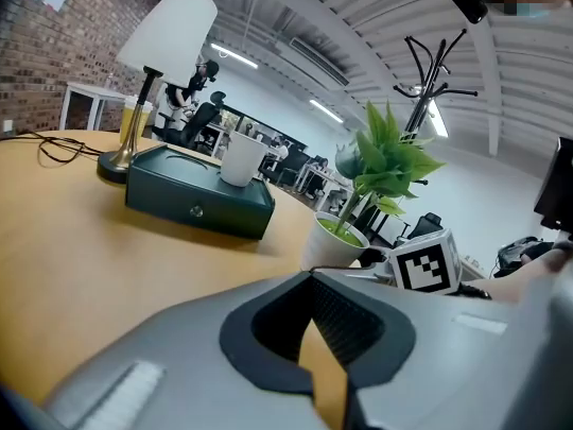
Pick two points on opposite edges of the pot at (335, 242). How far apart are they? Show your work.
Physical size ~ 8.6 cm
Opposite edges: (307, 238), (360, 254)
Apparent size = sqrt((360 - 307)**2 + (254 - 238)**2) = 55 px
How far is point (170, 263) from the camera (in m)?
0.149
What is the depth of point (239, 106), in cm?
413.5
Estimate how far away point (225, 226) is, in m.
0.246
